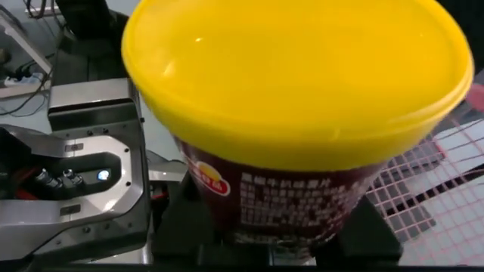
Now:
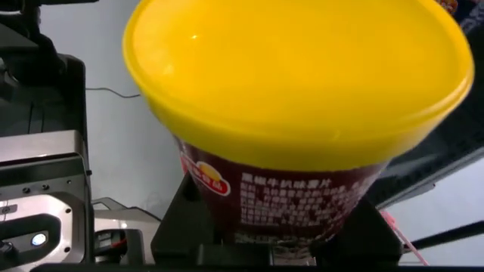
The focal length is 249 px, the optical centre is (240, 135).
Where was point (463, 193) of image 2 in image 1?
out of view
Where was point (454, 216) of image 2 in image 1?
out of view
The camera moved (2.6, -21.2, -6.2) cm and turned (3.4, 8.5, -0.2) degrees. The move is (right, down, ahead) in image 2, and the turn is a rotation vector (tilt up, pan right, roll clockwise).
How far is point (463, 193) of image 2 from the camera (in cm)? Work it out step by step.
Match in image 1: out of view, so can't triangulate
Depth by eye ≈ 134.6 cm
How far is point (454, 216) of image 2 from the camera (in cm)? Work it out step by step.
Match in image 1: out of view, so can't triangulate
Depth by eye ≈ 128.2 cm
